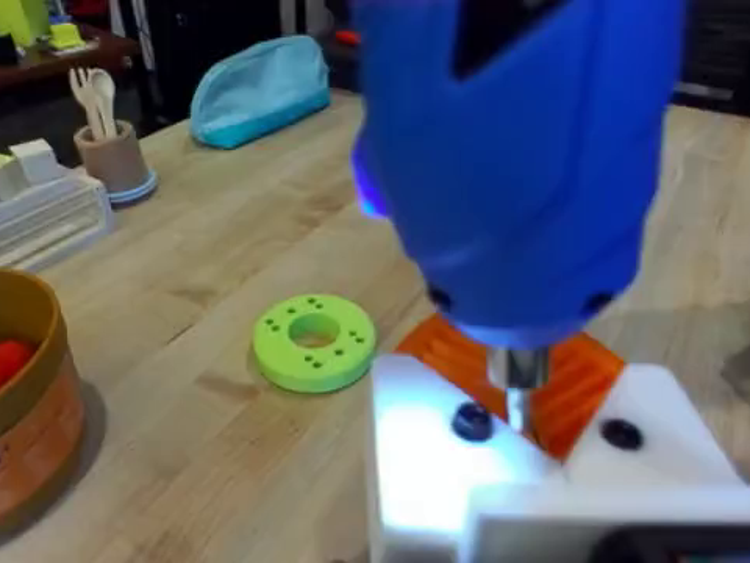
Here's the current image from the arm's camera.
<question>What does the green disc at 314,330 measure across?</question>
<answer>Roughly 0.085 m.</answer>
